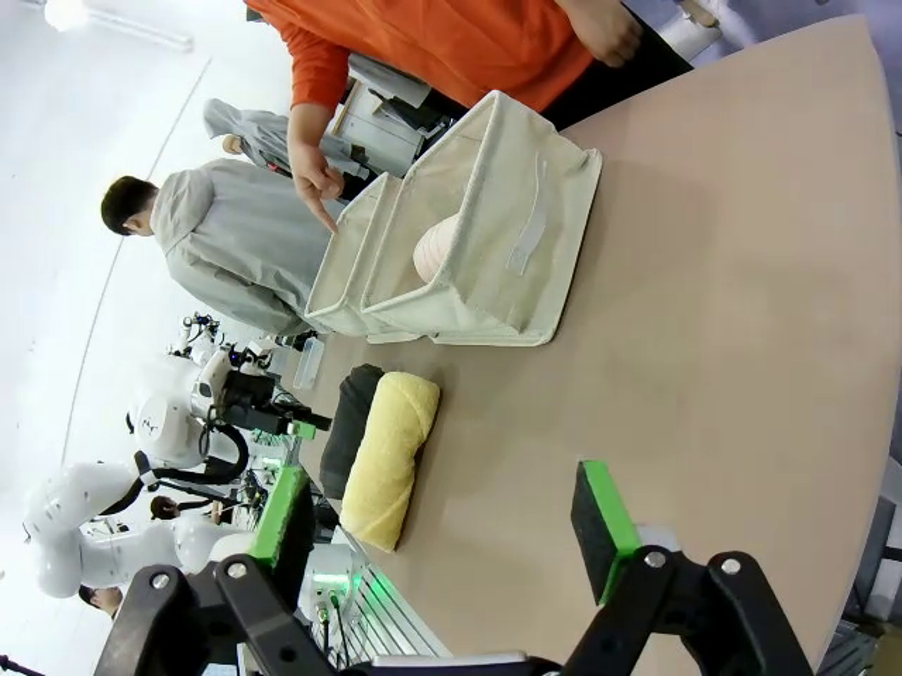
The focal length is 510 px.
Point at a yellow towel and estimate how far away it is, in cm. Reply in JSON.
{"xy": [405, 402], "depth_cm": 60.7}
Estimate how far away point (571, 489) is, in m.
0.39
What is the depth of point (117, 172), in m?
4.09
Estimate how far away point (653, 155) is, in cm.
42.3
